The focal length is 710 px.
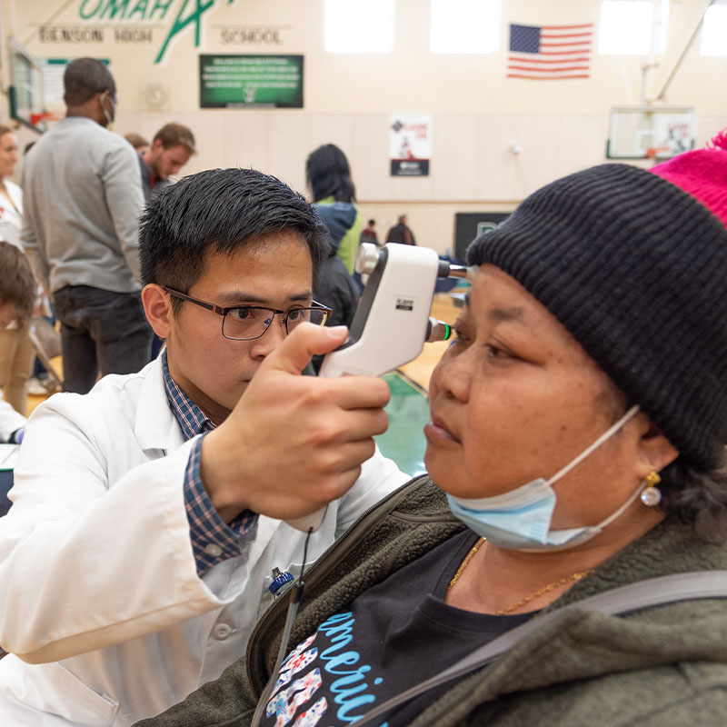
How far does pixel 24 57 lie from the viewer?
8570 millimetres

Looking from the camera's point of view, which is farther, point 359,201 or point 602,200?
point 359,201

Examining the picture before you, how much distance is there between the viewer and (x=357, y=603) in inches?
43.1

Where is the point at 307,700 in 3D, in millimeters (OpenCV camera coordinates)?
(-74, 445, 941)

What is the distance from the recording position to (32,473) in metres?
1.07

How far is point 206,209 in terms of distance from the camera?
1323mm

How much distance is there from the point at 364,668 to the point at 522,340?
482 millimetres

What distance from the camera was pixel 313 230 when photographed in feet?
4.65

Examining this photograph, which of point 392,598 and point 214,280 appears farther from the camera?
point 214,280

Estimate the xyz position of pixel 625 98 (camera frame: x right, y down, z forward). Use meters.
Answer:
(4.27, -4.32, 11.62)

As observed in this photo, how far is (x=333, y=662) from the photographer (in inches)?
38.5

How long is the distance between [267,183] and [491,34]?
37.4ft

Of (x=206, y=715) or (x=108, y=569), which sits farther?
(x=206, y=715)

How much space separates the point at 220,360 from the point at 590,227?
73 centimetres

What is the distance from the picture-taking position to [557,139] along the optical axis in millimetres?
11891

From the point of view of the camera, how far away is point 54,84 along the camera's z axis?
10680mm

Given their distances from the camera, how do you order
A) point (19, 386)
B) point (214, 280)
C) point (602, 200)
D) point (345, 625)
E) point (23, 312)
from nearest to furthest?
point (602, 200), point (345, 625), point (214, 280), point (23, 312), point (19, 386)

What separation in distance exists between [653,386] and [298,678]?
2.04 ft

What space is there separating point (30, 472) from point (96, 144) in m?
2.18

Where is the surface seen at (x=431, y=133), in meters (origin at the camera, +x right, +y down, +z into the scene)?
(1.13, -3.83, 11.84)

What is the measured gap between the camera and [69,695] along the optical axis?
46.3 inches

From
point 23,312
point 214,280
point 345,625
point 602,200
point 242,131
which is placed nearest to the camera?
point 602,200

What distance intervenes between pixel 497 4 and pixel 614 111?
2.58m
